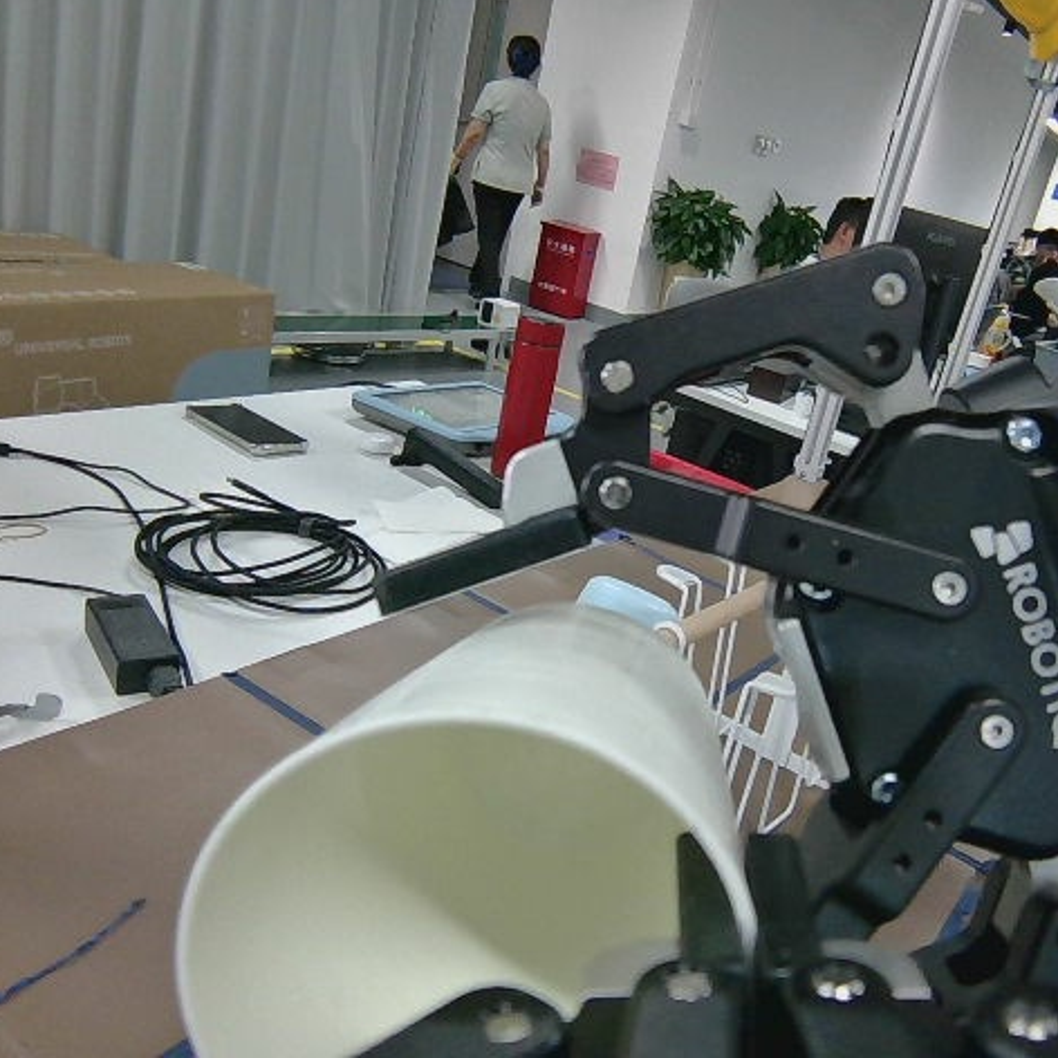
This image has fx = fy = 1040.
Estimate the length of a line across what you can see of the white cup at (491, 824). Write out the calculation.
Actual size ~ 7.9 cm
Endpoints: (189, 885), (723, 778)
Size in pixels = sqrt((723 - 189)**2 + (885 - 778)**2) = 545 px
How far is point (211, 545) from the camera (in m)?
1.028
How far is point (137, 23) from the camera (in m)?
3.369
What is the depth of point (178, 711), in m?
0.657
